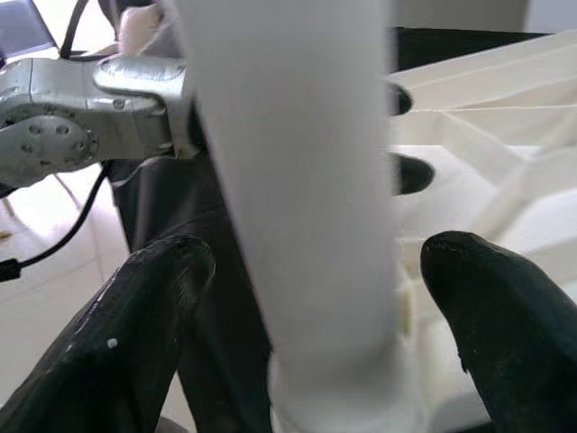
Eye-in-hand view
**Looking at this photo, what's the depth of the surface at (245, 163)? Roughly is fine.**
Somewhere near 3 inches.

**Calculate the distance from the surface at (116, 104) to the surface at (245, 163). Roughly is fine.**
My estimate is 6 inches.

**depth of the surface at (192, 290)
Roughly is fine.**
Estimated at 3 inches.

**camera to the surface at (556, 343) distance pls
Roughly is fine.**
It's 2 inches away.

